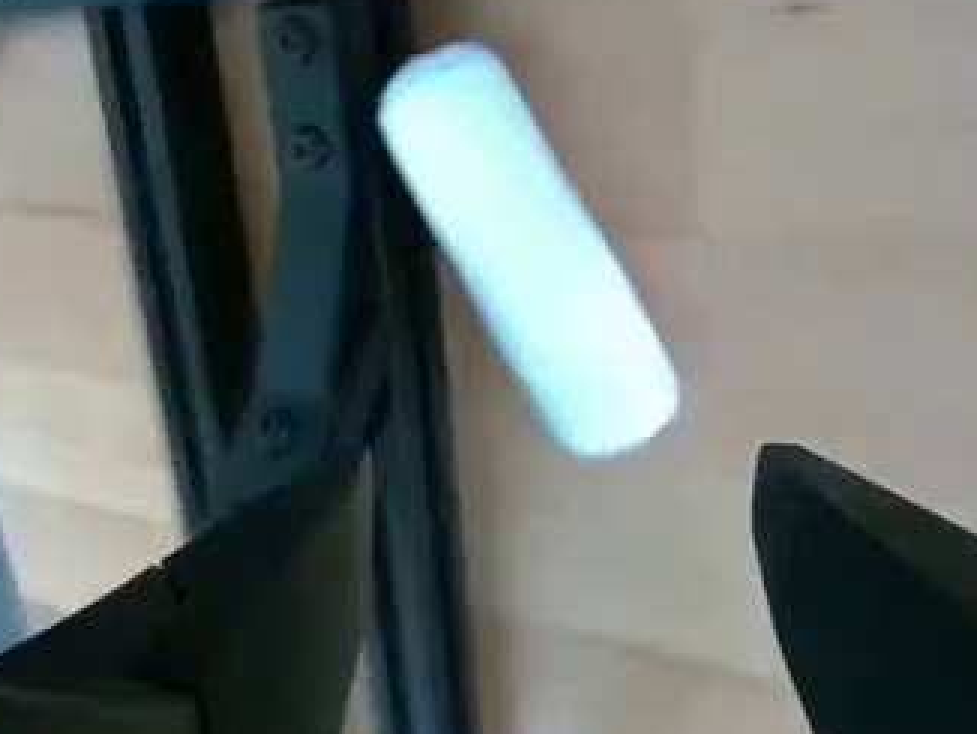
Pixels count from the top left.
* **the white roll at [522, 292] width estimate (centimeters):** 3
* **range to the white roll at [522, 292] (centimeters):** 18
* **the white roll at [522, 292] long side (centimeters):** 8
